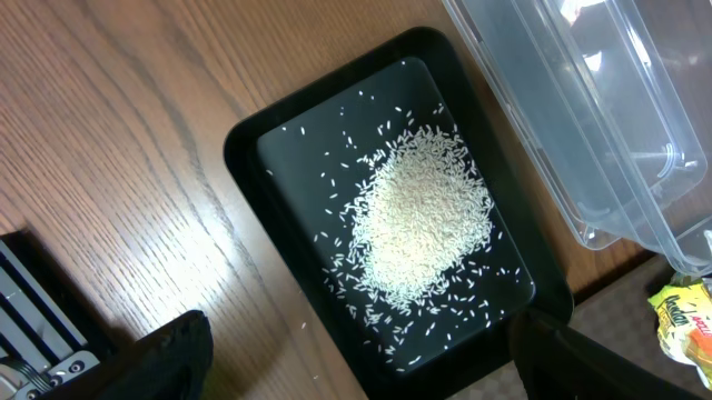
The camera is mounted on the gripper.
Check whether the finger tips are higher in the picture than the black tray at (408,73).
No.

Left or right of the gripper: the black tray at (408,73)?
Hmm, right.

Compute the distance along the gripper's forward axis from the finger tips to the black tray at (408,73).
About 9.6 in.

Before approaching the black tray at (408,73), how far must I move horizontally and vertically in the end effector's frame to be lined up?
It's 1.6 in to the right and 1.4 in up.

